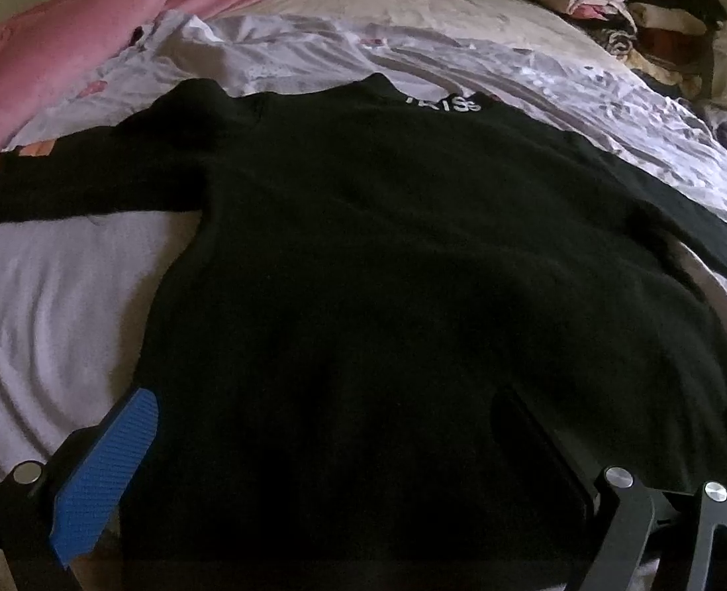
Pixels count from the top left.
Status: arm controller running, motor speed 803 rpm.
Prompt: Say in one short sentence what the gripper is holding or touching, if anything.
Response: The gripper doesn't appear to be holding anything.

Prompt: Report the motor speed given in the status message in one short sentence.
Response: The motor speed is 803 rpm.

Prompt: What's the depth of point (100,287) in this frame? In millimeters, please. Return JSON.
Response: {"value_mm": 221}

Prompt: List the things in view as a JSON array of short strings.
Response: ["black long-sleeved top", "light rumpled sheet", "pink item", "pile of fabric", "gripper fingers"]

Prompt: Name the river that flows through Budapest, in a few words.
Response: The Danube

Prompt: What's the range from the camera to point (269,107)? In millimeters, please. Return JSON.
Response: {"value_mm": 354}

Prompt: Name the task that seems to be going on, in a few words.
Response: Folding or arranging clothing

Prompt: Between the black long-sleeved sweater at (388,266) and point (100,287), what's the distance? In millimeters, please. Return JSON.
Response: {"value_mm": 183}

